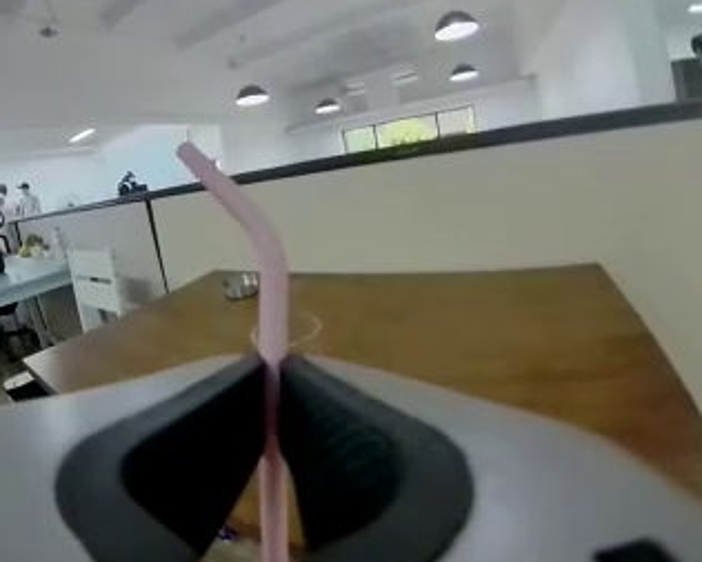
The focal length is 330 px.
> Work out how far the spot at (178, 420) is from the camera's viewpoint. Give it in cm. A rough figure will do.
Approximately 7 cm.
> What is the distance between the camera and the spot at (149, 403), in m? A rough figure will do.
It's about 0.08 m away.
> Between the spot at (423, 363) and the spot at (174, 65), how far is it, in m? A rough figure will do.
Close to 5.48 m.
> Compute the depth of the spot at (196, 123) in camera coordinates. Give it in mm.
Somewhere near 4490 mm.
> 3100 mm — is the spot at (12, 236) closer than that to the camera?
yes
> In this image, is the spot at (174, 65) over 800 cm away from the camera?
no
